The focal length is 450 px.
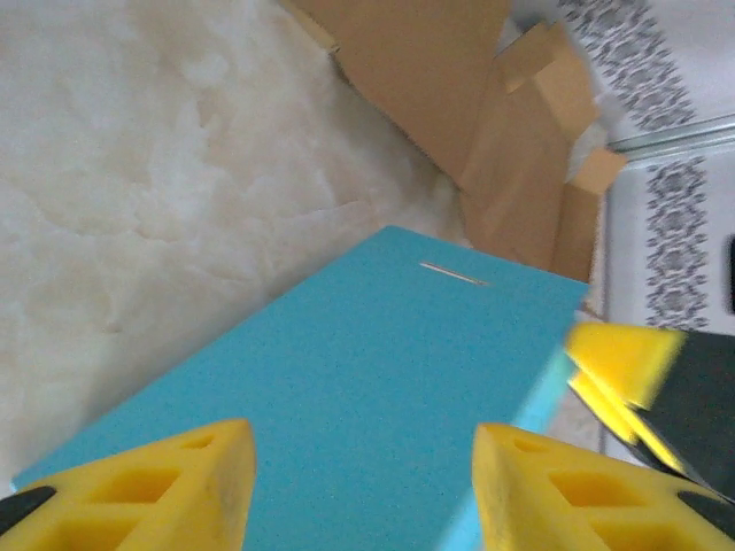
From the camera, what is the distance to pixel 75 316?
18.3 cm

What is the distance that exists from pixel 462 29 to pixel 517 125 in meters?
0.12

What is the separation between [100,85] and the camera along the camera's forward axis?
0.19 metres

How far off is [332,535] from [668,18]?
1.940 ft

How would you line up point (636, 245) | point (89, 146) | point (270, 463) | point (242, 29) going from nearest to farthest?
point (270, 463), point (89, 146), point (242, 29), point (636, 245)

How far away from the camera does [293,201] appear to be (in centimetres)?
26.3

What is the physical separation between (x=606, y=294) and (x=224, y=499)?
747 millimetres

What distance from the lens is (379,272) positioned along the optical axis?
247 millimetres

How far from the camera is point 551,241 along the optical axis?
20.06 inches

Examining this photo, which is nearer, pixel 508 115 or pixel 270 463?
pixel 270 463

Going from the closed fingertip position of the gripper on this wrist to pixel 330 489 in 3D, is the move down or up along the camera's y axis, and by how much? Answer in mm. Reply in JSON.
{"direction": "down", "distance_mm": 33}

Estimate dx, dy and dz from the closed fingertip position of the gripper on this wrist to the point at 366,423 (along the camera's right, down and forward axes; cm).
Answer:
(0.2, 1.8, 7.1)

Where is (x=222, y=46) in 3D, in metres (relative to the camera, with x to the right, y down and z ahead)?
(-0.072, -0.122, 0.234)

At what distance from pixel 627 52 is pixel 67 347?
62.5 centimetres

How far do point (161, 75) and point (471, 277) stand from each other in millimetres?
181

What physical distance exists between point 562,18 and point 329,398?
1.667 feet

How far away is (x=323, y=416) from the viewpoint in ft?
0.55

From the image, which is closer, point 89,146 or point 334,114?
point 89,146

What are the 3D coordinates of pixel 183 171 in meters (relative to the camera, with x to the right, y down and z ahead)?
(-0.085, -0.052, 0.217)

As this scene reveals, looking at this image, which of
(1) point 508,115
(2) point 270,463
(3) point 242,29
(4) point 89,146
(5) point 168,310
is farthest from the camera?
(1) point 508,115

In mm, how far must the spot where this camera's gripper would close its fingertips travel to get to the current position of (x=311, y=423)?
77

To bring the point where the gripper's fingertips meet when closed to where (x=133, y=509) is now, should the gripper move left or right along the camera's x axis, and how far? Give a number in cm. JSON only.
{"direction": "left", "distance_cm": 3.1}

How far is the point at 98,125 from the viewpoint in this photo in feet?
0.63

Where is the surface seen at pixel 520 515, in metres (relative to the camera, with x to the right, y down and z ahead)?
(0.024, 0.036, 0.067)

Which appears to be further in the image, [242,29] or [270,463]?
[242,29]

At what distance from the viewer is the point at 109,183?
0.19 metres

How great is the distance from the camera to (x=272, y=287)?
251 millimetres
